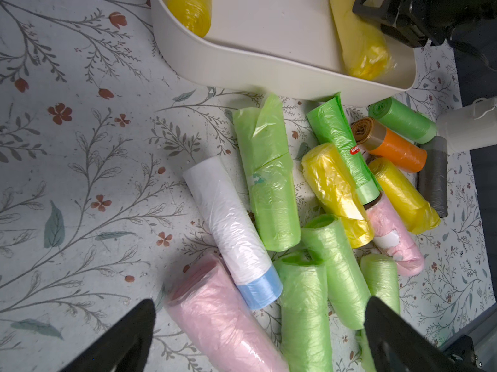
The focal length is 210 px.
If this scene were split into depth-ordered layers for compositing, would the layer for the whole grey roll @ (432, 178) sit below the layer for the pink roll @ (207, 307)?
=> yes
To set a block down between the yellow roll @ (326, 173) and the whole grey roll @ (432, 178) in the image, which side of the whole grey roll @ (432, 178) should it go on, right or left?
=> left
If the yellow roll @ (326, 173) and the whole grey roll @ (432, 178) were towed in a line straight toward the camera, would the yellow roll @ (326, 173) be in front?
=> yes
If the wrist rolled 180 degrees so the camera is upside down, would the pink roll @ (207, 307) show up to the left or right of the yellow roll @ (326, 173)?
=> right
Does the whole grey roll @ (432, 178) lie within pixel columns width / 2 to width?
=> yes
